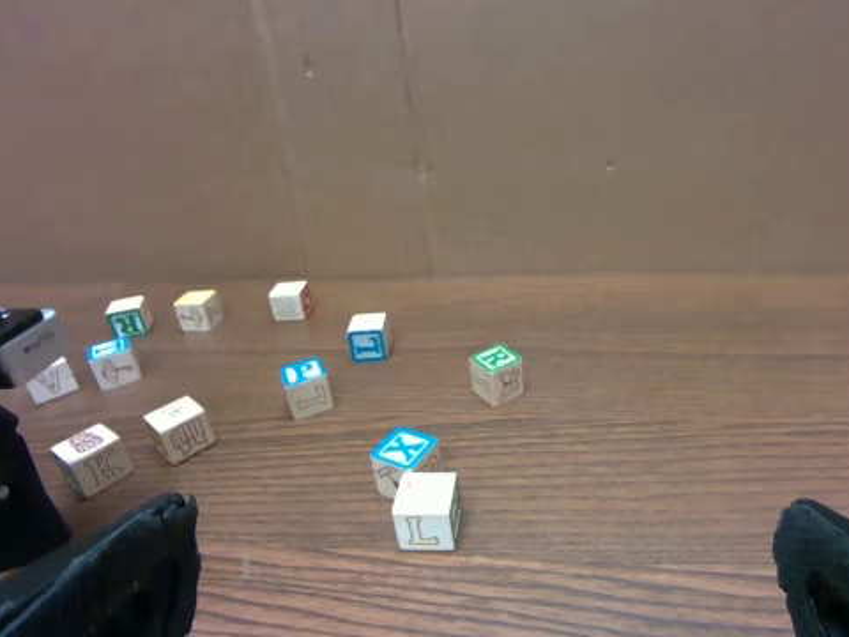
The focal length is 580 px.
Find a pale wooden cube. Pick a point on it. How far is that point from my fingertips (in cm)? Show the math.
Where the fingertips would meet: at (501, 526), depth ≈ 9.5 cm
Pale wooden cube: at (92, 459), depth ≈ 35.7 cm
Ahead = object depth − fingertip depth = 35.7 − 9.5 = 26.2 cm
Right of the fingertips ≈ -25.7 cm
Down from the fingertips ≈ 5.5 cm
Straight-line distance = √(ahead² + right² + down²) = √(26.2² + (-25.7)² + 5.5²) = 37.1 cm
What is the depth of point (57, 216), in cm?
69.3
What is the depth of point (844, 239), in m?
0.574
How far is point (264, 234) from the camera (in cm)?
65.6
